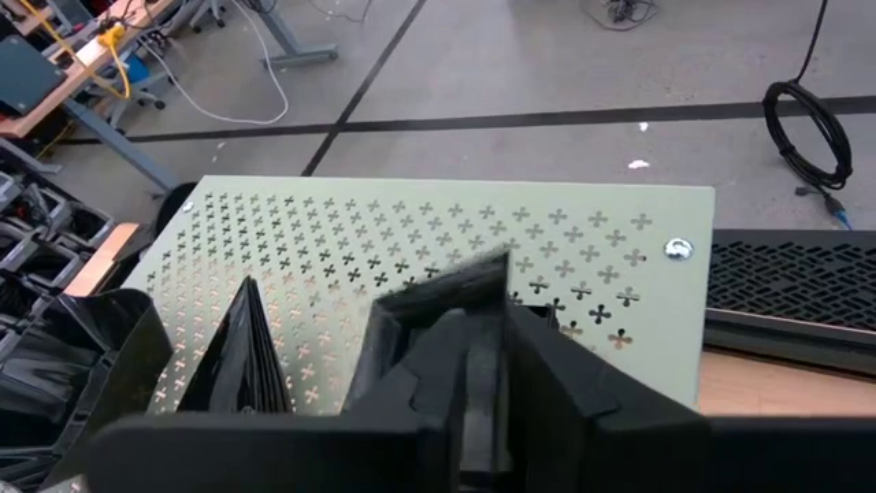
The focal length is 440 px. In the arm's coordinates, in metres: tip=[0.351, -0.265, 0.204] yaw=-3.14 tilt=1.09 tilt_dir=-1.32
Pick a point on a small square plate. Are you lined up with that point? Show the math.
Small square plate: at (452, 296)
Spot straight below the gripper: (539, 397)
Error right in the image ~ -0.014 m
Error up in the image ~ 0.020 m
Image right, in the arm's axes = (cos(yaw), sin(yaw)) = (cos(-3.14), sin(-3.14)) = (-1.000, -0.002)
Image up, in the arm's axes = (-sin(yaw), cos(yaw)) = (0.002, -1.000)
Move = error right * image right + error up * image up = -0.014 * (-1.000, -0.002) + 0.020 * (0.002, -1.000) = (0.014, -0.020) m
New position = tip + move = (0.351, -0.265) + (0.014, -0.020) = (0.365, -0.285) m
Length of the move = sqrt(0.014**2 + (-0.020)**2) = 0.024 m
Lined up (within 0.02 m)? 0.024 >= 0.02, so no
